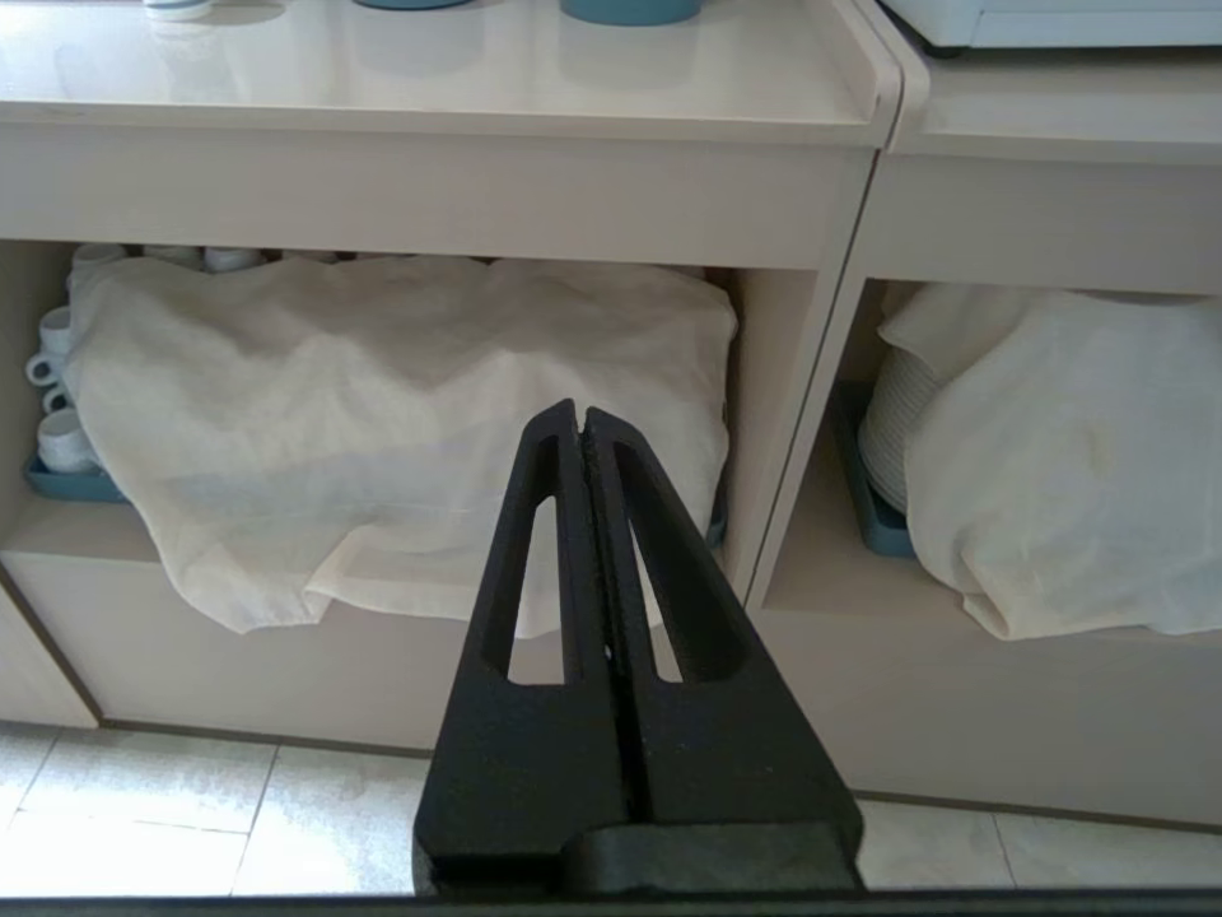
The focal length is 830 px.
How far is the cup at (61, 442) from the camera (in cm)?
93.4
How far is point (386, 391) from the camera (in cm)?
83.2
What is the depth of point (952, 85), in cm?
55.0
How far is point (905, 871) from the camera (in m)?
1.030
